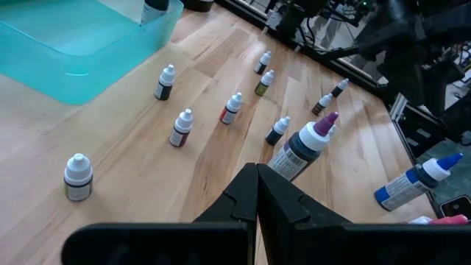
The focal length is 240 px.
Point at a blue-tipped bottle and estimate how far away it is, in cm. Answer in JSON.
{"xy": [421, 179], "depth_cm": 31.2}
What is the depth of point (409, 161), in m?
0.502
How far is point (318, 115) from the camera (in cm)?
46.8
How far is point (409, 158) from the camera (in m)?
0.513
